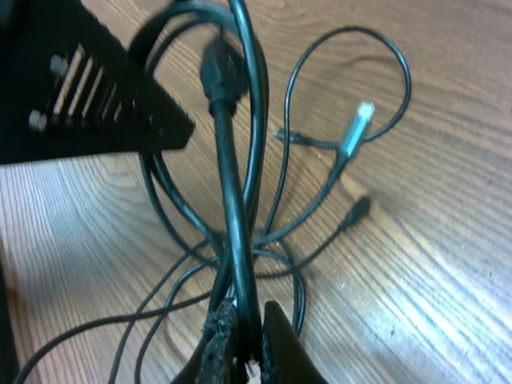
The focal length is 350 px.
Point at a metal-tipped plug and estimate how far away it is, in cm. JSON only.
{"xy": [349, 147], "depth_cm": 30.7}
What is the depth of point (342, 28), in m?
0.372
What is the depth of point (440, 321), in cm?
22.8
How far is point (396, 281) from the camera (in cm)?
24.9
